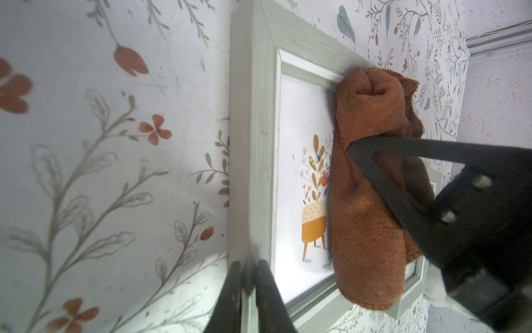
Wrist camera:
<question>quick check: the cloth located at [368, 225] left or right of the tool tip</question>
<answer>right</answer>
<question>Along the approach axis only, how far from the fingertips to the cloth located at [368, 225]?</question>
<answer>3.6 cm</answer>
